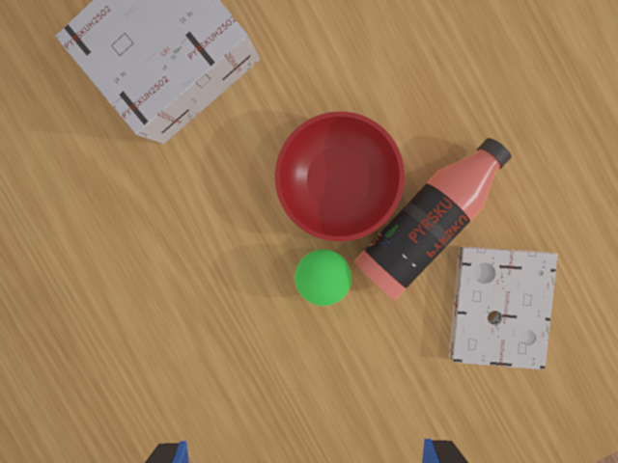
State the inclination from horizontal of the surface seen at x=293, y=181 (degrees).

around 43 degrees

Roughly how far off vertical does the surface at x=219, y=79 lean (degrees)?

around 0 degrees

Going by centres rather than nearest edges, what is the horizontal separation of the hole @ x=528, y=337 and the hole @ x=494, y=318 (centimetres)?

around 3.9 cm

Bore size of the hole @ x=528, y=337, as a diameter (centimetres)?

around 1.6 cm

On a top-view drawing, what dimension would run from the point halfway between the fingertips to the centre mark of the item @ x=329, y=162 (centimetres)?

around 9.4 cm

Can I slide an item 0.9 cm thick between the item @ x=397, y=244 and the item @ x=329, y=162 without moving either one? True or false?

false

